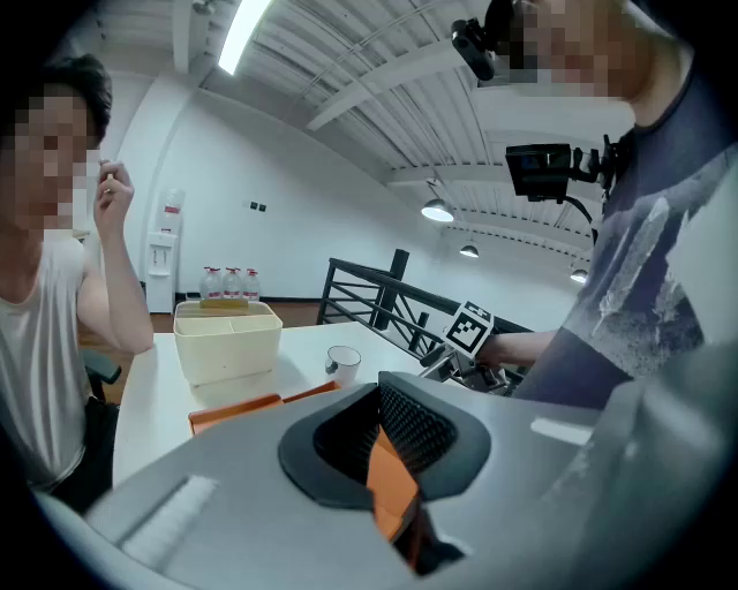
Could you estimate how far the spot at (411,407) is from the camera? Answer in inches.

Around 2.9 in.

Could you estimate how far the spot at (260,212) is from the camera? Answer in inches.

Around 85.1 in.

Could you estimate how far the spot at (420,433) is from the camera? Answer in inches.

Around 2.6 in.

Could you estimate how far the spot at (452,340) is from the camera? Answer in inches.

Around 10.3 in.

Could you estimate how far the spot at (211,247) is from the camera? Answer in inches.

Around 73.0 in.

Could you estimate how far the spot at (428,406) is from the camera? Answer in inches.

Around 2.6 in.

